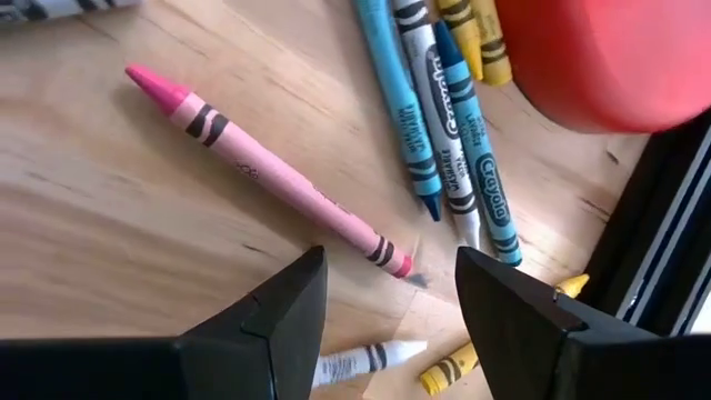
Report the point-to-point distance between the pink crayon located at <268, 179> and point <372, 60>. [cm] Tell me briefly.
=> Around 5 centimetres.
Tell me how far into the scene the pink crayon located at <268, 179> sits, measured from the camera. [cm] Tell me briefly.
=> About 9 centimetres from the camera.
Of point <209, 350> and point <310, 53>, which lies nearer to the camera? Tell me briefly.
=> Point <209, 350> is nearer.
From where this photo was taken, how far away is point <336, 330>, in cm? Tell me briefly.
=> I'd say 12 centimetres.
Determine whether point <372, 60> is located at a distance greater than 8.2 centimetres from the camera. (Y/N)
=> Y
